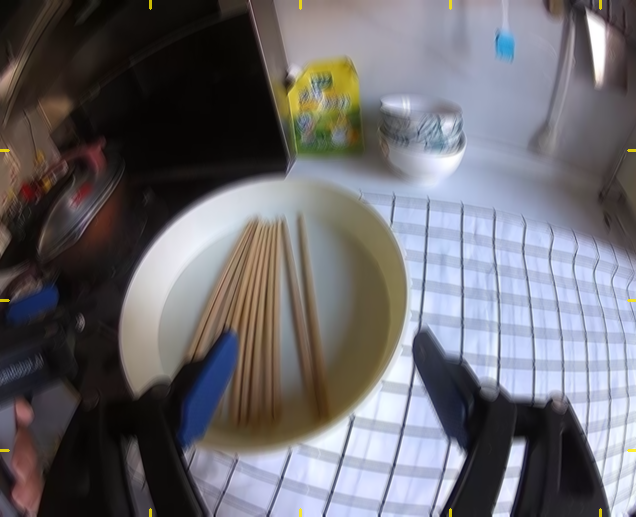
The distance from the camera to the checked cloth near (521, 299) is 24.7 cm.
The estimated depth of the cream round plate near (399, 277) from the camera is 22.0 cm.
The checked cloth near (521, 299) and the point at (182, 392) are 33.2 cm apart.
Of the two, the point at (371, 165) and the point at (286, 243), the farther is the point at (371, 165).
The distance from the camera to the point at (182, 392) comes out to 7.1 cm.
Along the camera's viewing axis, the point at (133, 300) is 24.2 cm out.
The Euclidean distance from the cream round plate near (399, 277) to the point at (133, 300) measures 27.3 cm.
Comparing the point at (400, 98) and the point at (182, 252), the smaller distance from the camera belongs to the point at (182, 252).
